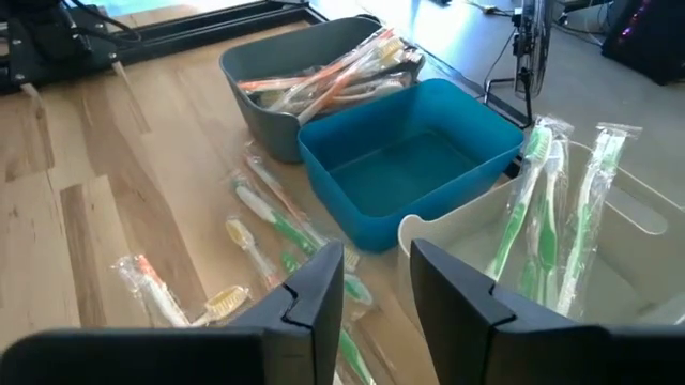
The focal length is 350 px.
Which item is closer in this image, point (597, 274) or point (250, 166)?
point (597, 274)

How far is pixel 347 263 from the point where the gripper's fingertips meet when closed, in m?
0.183

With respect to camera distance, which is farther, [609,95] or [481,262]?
[609,95]

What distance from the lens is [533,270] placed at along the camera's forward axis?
0.258m

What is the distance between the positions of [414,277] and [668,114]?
8.263 ft

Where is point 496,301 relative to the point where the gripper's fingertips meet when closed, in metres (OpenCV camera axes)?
(0.017, 0.002, -0.043)

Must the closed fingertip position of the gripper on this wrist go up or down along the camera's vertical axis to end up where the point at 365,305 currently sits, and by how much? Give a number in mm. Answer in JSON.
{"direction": "down", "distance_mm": 68}

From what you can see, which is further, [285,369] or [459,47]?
[459,47]

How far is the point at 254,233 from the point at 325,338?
25.9cm

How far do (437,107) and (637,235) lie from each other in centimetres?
21.8

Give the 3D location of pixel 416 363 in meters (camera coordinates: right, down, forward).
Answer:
(0.048, 0.122, 0.247)

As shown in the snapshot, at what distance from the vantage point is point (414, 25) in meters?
2.493

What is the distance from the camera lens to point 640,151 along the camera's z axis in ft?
5.506

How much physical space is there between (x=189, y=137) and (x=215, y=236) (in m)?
0.151

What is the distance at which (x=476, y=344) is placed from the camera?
2.50 inches

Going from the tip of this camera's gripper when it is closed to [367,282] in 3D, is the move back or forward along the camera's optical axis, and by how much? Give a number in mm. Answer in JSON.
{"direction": "forward", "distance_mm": 176}

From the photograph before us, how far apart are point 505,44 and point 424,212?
8.142ft

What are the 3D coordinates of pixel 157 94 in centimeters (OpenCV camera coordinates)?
(-25.3, -12.9, 45.5)

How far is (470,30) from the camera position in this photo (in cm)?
244.4

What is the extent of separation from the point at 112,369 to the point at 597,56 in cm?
295.5

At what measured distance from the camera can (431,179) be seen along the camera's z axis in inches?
14.36

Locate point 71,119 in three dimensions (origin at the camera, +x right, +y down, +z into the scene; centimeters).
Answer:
(-33.8, -8.9, 41.7)

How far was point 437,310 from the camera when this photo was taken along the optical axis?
0.268 feet

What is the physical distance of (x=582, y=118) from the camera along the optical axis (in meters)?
1.836

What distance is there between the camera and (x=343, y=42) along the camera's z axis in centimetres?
44.5

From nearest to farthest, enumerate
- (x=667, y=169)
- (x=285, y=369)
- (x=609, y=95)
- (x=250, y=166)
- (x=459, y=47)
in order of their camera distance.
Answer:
1. (x=285, y=369)
2. (x=250, y=166)
3. (x=667, y=169)
4. (x=609, y=95)
5. (x=459, y=47)

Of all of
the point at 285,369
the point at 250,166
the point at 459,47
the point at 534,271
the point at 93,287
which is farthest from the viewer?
the point at 459,47
